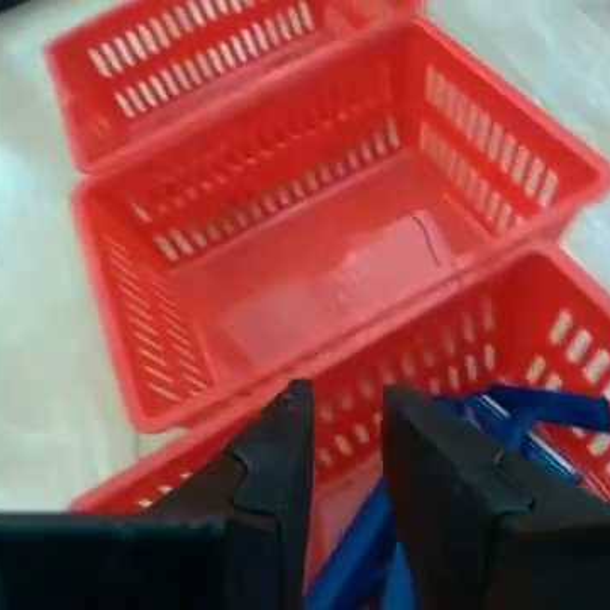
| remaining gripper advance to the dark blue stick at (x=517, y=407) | 5.5 centimeters. |
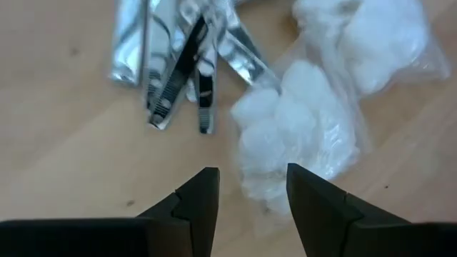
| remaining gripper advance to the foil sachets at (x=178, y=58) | 5.0 centimeters. |
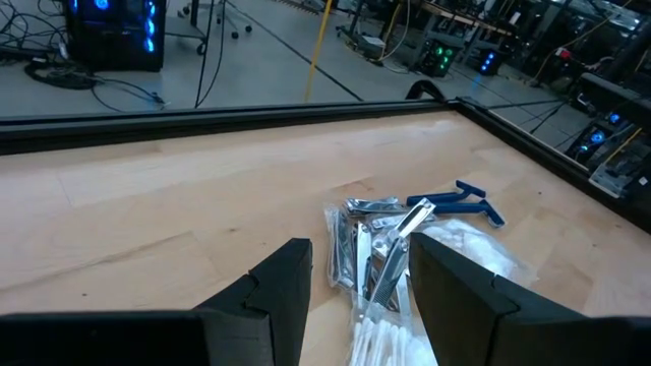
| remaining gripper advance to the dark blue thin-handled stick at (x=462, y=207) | 24.3 centimeters. |
